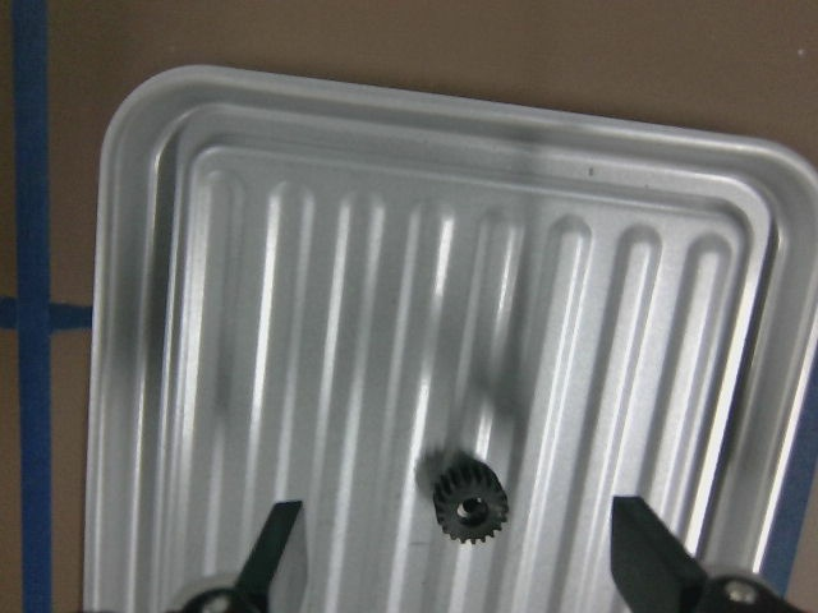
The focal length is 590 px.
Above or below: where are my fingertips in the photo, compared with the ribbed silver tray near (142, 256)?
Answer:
below
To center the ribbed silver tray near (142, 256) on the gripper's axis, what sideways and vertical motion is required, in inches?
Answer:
left: 3.5 and up: 2.8
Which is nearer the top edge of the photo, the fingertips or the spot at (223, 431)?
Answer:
the spot at (223, 431)
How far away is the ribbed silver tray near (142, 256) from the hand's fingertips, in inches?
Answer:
4.5
